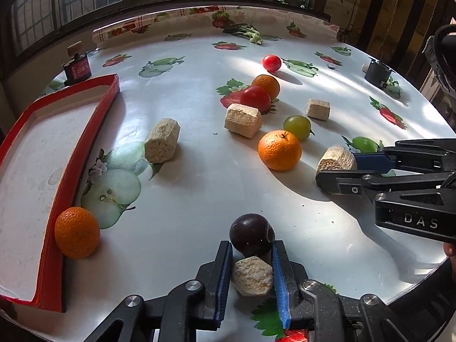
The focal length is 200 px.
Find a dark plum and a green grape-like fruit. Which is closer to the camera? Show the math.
Dark plum: pixel (251, 234), depth ≈ 11.3 cm
Green grape-like fruit: pixel (296, 127), depth ≈ 18.5 cm
Compare the depths: 11.3 < 18.5
Answer: dark plum
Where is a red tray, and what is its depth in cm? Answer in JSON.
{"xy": [106, 109], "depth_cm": 18.7}
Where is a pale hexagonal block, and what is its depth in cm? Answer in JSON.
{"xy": [251, 275], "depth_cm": 10.4}
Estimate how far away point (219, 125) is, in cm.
19.8
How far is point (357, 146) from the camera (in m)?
0.213
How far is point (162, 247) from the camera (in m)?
0.124
